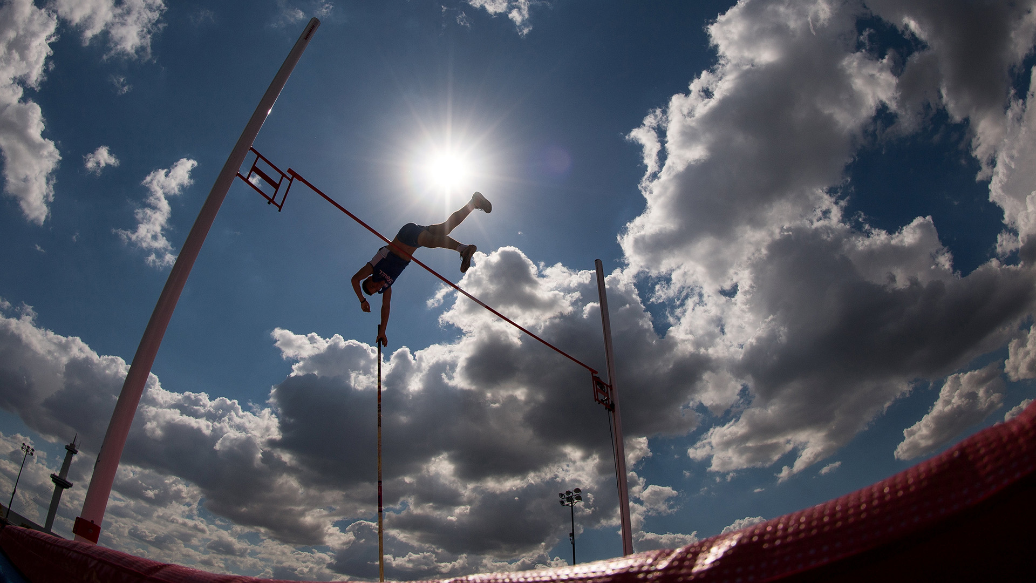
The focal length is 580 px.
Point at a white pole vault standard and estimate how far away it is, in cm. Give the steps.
Location: (168, 305)
Endpoints: (77, 537), (313, 19)
Size in the image = √((313 − 77)² + (537 − 19)²) = 569 px
Physical size ≈ 399.8 cm
Distance = focal length × physical size / size in the image = 580 × 399.8 / 569 = 407.5 cm
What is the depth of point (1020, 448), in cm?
139.2
